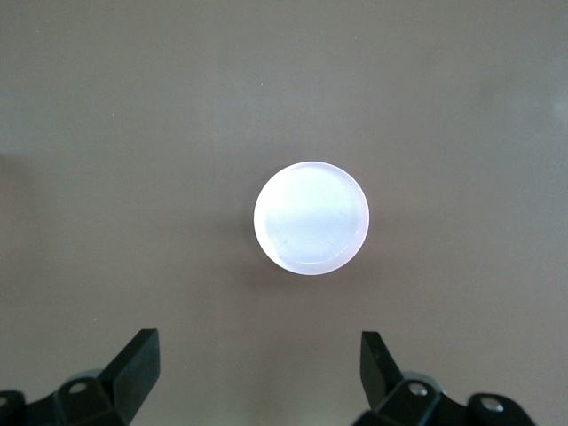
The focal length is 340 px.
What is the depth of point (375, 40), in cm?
53.0
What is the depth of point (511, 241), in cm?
58.0
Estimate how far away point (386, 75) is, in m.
0.538
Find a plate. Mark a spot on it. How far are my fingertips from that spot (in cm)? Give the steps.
Where the fingertips would meet: pixel (263, 339), depth ≈ 16.4 cm
Plate: pixel (312, 208), depth ≈ 56.6 cm
Forward = object depth - fingertip depth = 56.6 - 16.4 = 40.2 cm
Right of the fingertips ≈ 5.4 cm
Down from the fingertips ≈ -7.0 cm
Total distance = sqrt(forward^2 + right^2 + down^2) = sqrt(40.2^2 + 5.4^2 + (-7.0)^2) = 41.2 cm
